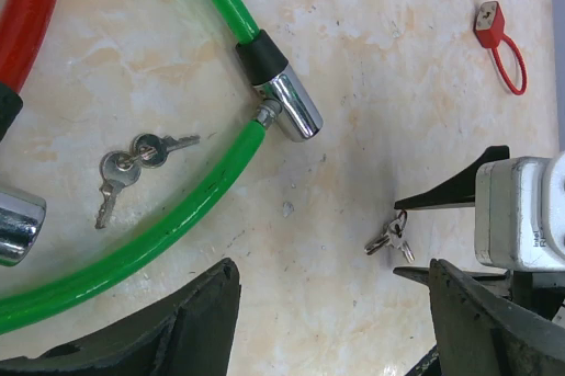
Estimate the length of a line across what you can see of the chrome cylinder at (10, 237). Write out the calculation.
True span ~ 2.4 cm
Edges: (10, 188), (10, 265)
Span in the image = 265 - 188 = 77 px
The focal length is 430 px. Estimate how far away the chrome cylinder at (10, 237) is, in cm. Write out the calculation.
Distance from the camera = focal length * true span / span in the image = 430 * 2.4 / 77 = 13.4 cm
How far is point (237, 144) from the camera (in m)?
0.204
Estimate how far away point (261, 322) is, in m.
0.233
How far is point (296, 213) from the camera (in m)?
0.251
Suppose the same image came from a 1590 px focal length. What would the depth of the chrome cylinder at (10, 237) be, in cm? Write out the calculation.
Distance from the camera = focal length * true span / span in the image = 1590 * 2.4 / 77 = 49.6 cm
